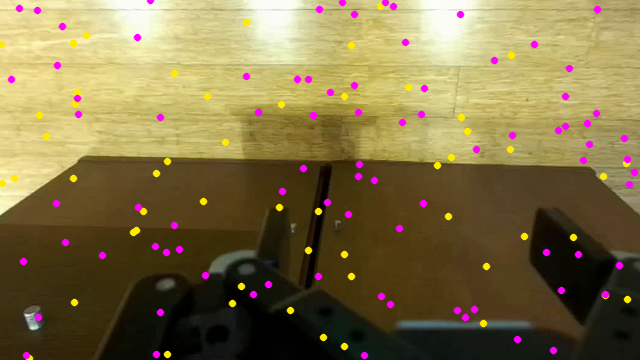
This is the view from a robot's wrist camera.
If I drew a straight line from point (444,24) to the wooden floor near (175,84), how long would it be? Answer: 72.0 centimeters
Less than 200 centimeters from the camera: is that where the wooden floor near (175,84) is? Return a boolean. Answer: true
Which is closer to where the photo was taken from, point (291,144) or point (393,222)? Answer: point (393,222)
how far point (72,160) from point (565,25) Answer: 139.4 centimeters
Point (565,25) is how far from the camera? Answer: 108.9 centimeters
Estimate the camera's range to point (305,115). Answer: 123.8 centimeters
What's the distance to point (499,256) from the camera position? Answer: 85.8 centimeters
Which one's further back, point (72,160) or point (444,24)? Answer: point (72,160)
